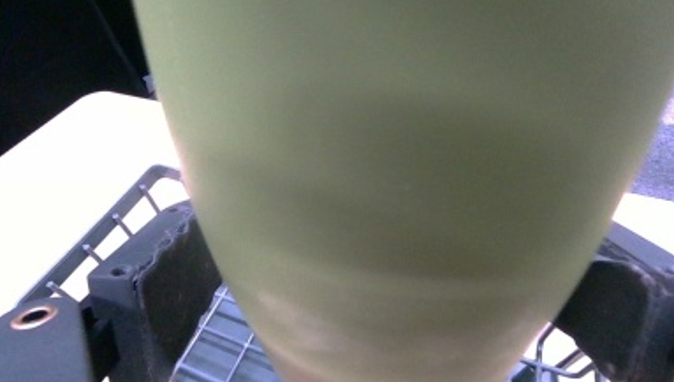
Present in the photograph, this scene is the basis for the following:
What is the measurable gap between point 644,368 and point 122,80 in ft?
4.395

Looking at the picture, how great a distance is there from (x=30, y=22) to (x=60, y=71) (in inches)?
4.88

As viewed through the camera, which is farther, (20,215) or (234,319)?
(20,215)

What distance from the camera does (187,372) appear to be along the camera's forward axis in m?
0.210

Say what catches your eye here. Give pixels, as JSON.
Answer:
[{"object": "bottle", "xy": [407, 157]}]

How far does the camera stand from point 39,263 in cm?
29.5

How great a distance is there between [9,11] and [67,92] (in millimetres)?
211

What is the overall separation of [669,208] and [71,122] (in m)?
0.566

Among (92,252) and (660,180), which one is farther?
(660,180)

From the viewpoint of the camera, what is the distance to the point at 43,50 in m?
0.931

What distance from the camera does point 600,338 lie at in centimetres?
7.3

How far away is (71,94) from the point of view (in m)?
1.019

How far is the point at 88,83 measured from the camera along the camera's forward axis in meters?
1.054

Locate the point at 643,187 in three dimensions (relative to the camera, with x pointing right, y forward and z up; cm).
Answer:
(93.9, 115.8, 1.1)

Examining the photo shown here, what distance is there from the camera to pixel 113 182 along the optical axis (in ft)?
1.147

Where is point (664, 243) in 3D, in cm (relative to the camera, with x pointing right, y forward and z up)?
(22.9, 26.4, -3.7)

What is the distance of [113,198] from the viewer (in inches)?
13.28

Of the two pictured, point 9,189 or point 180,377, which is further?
point 9,189
